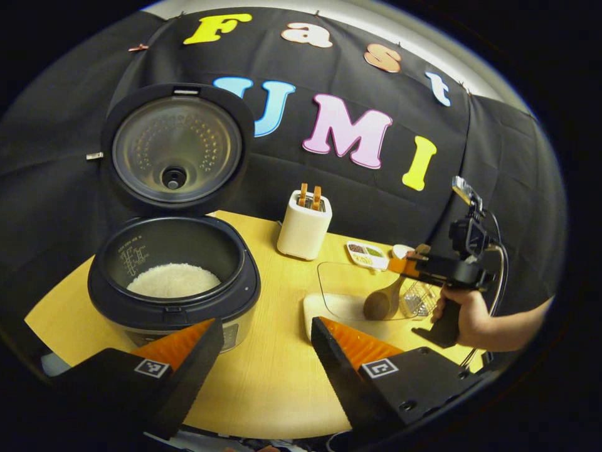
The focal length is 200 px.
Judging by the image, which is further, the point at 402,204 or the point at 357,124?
the point at 402,204

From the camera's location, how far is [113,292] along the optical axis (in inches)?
5.18

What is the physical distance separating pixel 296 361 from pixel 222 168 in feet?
1.288

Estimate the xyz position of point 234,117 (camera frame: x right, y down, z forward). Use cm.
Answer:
(-8.7, -17.6, 23.3)

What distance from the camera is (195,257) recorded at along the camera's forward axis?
0.341 meters

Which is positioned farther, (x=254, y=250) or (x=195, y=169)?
(x=254, y=250)

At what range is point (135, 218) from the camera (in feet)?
0.868

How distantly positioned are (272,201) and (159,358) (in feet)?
2.605

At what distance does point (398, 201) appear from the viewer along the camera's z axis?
2.961 ft

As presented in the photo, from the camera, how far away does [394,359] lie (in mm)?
69

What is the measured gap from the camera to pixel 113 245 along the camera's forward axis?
0.192 meters

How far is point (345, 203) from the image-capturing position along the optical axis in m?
0.871

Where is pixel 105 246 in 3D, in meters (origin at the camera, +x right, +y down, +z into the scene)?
(-0.265, 0.031, 0.175)

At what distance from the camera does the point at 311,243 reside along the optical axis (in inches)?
21.66

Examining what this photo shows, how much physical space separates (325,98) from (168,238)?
822mm

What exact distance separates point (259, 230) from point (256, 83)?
27.64 inches

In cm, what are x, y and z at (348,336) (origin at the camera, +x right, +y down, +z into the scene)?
(3.4, 7.9, 10.8)

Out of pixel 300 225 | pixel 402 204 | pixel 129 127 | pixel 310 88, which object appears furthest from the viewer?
pixel 402 204

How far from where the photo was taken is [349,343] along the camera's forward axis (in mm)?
99

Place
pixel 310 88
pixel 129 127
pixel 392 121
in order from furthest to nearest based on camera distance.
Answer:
1. pixel 392 121
2. pixel 310 88
3. pixel 129 127

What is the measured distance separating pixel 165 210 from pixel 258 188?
0.532 m

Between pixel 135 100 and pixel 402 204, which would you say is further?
pixel 402 204

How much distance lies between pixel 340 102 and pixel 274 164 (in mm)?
434
